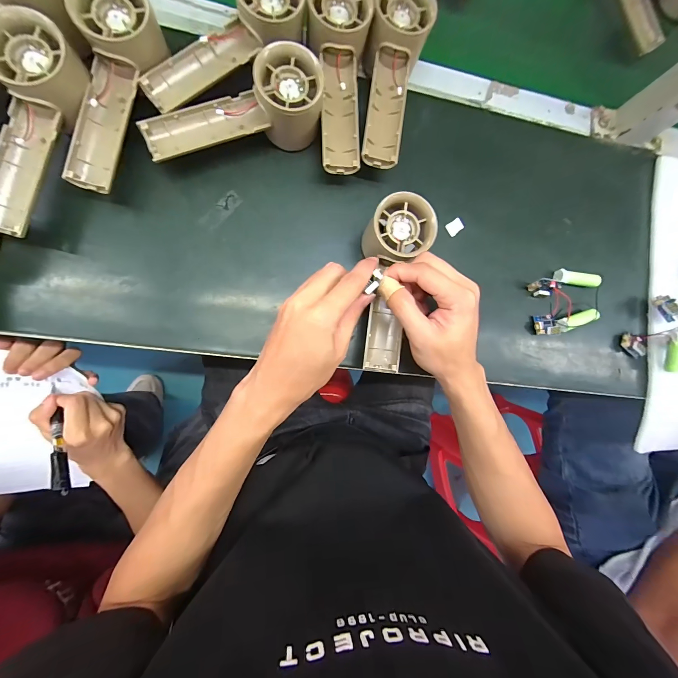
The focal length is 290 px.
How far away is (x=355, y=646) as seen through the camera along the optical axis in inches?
7.80

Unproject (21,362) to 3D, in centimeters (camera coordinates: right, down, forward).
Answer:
(-37.9, 2.8, 34.9)

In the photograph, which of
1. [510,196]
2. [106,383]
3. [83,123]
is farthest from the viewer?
[106,383]

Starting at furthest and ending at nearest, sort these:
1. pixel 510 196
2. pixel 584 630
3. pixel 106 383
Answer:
pixel 106 383 → pixel 510 196 → pixel 584 630

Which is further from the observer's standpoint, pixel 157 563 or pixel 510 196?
pixel 510 196

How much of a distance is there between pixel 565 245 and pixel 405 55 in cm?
27.0

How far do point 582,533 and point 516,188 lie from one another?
581 millimetres

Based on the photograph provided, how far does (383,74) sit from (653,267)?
39.0cm

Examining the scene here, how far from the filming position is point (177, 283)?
0.277 meters

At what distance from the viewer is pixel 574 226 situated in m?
0.346

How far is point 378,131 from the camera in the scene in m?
0.282

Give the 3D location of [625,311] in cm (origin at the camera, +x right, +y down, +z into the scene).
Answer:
(34.7, -3.3, 35.4)

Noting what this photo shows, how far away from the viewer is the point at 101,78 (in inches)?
9.55

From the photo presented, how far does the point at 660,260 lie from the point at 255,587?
1.841 feet

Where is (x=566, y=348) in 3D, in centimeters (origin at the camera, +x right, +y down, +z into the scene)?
(26.0, 1.1, 33.4)

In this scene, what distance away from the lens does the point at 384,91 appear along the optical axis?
287 millimetres

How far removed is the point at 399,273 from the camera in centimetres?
24.1

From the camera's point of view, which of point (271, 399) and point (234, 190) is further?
point (234, 190)

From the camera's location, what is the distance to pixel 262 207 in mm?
290

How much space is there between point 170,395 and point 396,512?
0.921m

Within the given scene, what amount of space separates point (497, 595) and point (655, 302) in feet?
1.198

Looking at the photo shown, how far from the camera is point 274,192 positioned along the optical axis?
291 mm

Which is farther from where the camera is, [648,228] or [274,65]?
[648,228]
